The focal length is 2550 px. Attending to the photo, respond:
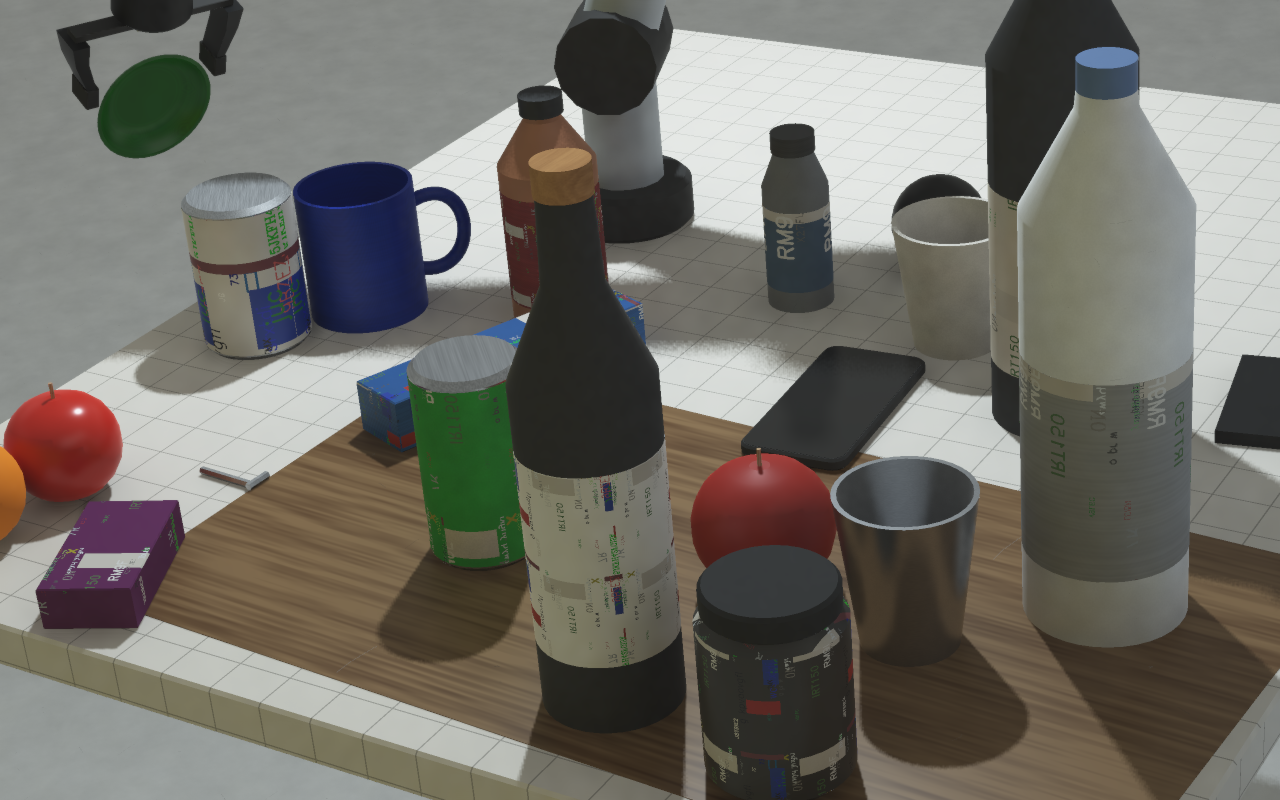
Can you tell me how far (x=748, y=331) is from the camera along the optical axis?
170.8 centimetres

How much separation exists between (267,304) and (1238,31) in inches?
119.18

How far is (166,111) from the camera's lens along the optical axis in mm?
1939

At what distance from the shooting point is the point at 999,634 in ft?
4.454

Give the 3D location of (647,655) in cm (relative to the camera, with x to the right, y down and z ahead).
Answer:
(0.4, 12.9, 129.1)

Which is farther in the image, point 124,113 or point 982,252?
point 124,113

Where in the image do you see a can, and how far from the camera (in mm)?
(247, 265), 1695 mm

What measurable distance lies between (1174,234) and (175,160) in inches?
126.33

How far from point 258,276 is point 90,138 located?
2796 millimetres

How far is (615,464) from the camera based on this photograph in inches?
48.67

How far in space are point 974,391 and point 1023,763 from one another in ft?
1.304

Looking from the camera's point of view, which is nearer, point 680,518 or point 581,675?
point 581,675

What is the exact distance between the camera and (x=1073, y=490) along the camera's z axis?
1.301 meters

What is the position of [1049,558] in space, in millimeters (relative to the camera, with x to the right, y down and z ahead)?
(214, 83, 1331)

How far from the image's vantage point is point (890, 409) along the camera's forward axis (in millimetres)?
1583

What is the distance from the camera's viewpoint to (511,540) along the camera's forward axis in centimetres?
145.0

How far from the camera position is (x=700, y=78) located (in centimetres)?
214.4

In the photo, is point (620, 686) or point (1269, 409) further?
point (1269, 409)

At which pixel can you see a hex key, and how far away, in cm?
(235,479), 157.2 cm
